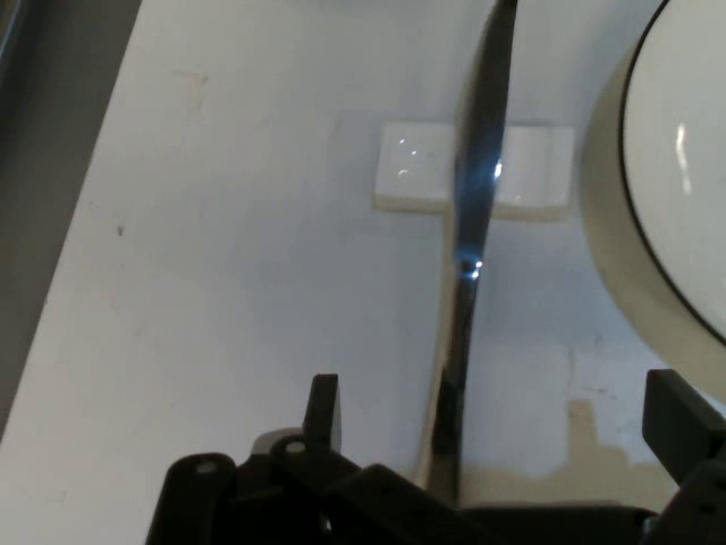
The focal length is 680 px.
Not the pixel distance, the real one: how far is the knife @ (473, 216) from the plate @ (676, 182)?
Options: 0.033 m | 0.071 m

0.071 m

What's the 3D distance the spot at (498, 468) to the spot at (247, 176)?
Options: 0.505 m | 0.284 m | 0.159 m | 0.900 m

0.159 m

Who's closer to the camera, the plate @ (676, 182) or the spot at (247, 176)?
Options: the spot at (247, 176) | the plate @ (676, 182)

the plate @ (676, 182)

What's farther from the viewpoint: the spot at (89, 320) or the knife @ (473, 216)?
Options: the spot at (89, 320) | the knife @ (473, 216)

the spot at (89, 320)

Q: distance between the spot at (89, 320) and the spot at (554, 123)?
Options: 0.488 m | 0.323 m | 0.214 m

0.214 m

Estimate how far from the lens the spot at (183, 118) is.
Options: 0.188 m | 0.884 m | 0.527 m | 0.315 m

0.315 m

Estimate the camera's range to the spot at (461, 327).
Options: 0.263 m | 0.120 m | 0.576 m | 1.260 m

0.263 m

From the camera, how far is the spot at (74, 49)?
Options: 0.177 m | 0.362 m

0.362 m

